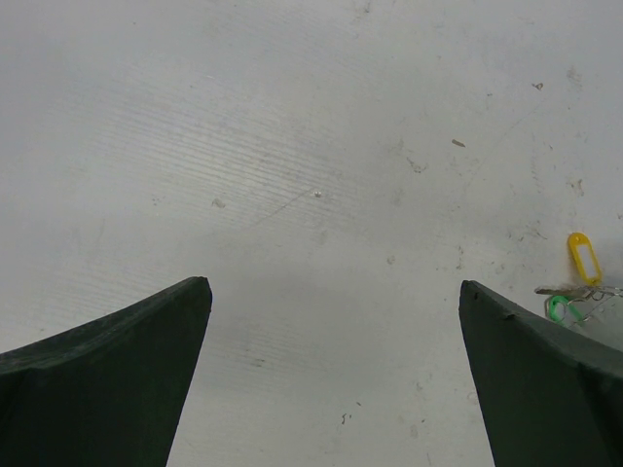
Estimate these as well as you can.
[request] What is the distance that the fingertips are from the yellow-tagged key at <581, 248>?
[reply] 314 mm
